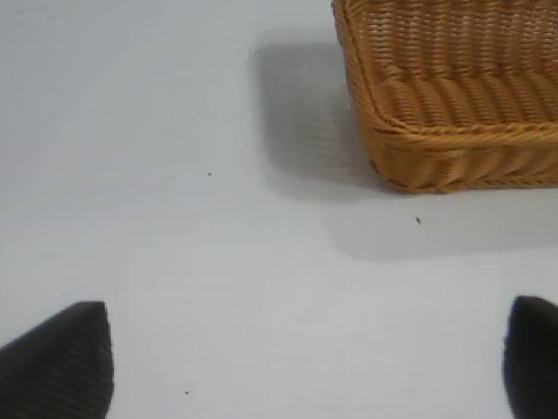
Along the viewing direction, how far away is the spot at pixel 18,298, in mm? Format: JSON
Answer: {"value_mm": 413}
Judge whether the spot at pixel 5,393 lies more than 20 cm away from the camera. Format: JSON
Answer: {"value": false}
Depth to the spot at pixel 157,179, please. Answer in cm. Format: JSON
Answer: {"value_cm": 48.1}
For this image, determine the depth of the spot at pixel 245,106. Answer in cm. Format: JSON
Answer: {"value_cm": 54.2}
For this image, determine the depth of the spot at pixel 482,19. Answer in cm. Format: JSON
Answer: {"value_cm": 52.8}
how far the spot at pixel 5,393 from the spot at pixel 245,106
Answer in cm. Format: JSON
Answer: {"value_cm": 46.8}
